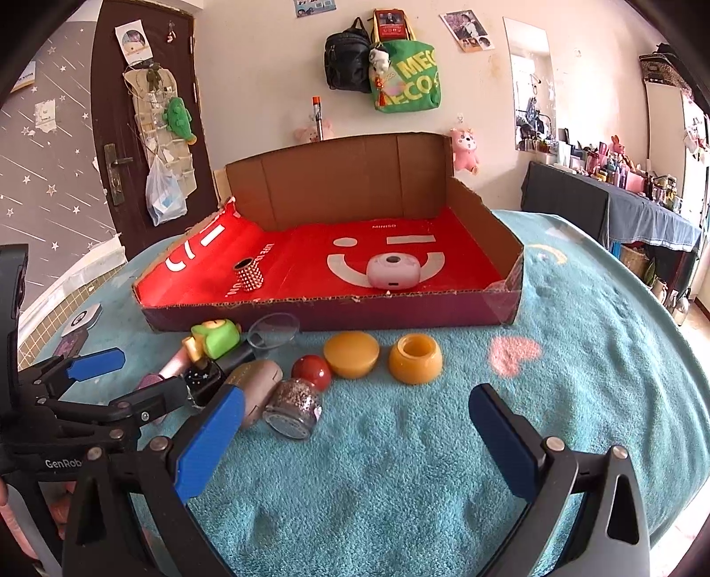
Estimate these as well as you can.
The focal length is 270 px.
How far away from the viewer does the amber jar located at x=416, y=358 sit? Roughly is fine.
17 centimeters

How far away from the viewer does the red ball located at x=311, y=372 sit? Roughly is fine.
16 centimeters

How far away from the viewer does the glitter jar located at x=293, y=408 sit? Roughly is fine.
14 centimeters

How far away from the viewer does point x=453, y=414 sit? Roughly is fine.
15 centimeters

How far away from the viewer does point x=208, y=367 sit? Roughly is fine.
18 centimeters

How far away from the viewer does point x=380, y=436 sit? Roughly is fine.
14 centimeters

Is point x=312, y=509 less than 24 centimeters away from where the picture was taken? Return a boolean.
True

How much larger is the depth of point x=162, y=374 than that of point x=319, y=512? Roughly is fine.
7 centimeters

